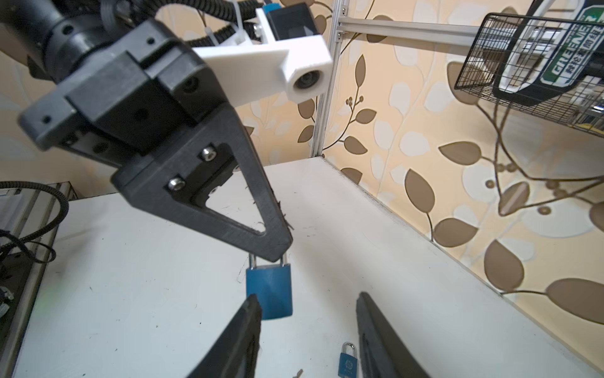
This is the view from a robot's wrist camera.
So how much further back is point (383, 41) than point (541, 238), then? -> 185 mm
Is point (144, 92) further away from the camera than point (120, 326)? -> No
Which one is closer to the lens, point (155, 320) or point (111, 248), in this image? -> Point (155, 320)
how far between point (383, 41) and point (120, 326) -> 778 mm
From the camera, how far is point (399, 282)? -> 428 mm
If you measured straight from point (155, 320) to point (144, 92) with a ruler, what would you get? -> 353 mm
